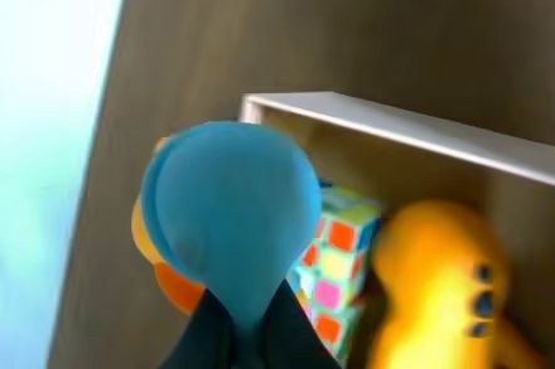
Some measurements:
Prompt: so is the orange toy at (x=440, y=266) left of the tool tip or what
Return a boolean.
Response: False

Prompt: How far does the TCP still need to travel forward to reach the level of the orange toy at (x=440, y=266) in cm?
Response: 8.7 cm.

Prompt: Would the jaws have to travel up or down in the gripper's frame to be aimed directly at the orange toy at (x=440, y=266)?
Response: Down.

